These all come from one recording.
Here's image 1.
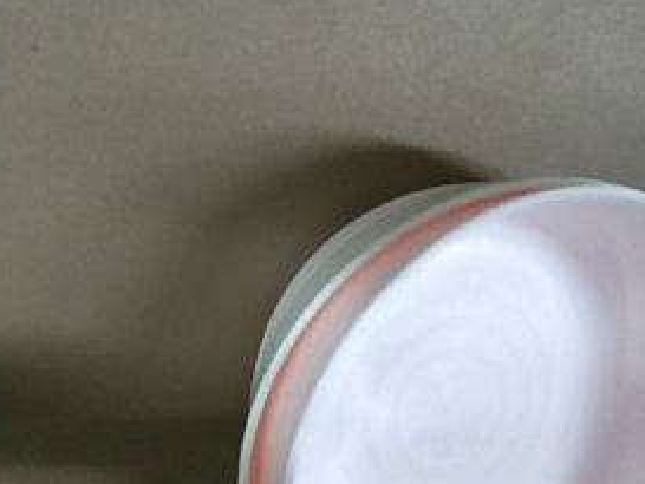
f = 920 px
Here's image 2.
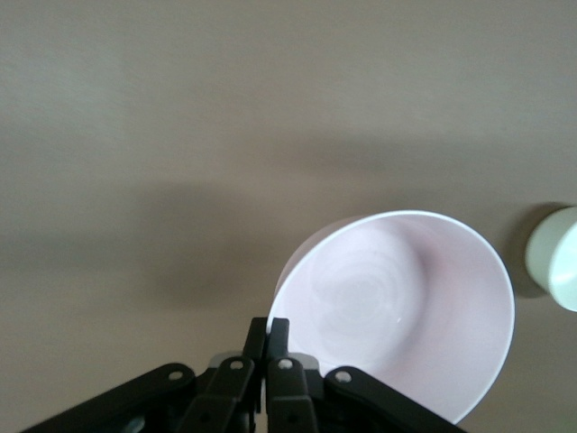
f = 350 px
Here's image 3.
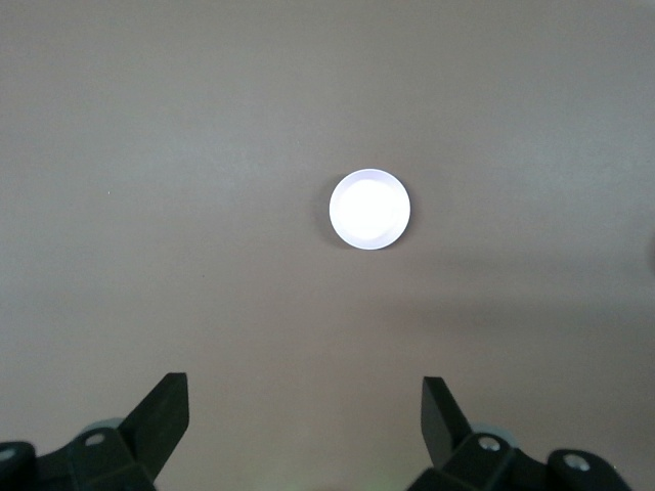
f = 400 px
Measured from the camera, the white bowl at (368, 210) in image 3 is 0.632 meters away.
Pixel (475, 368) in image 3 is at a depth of 0.655 meters.
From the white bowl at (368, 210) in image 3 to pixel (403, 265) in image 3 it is 0.106 meters.
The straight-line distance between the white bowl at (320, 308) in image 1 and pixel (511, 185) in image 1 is 0.047 meters.
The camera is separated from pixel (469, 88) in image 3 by 0.603 meters.
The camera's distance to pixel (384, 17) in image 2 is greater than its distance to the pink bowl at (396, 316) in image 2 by 0.098 meters.
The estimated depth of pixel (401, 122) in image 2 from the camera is 0.334 meters.
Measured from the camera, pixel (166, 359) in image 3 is 0.682 meters away.
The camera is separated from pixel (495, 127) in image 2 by 0.352 meters.
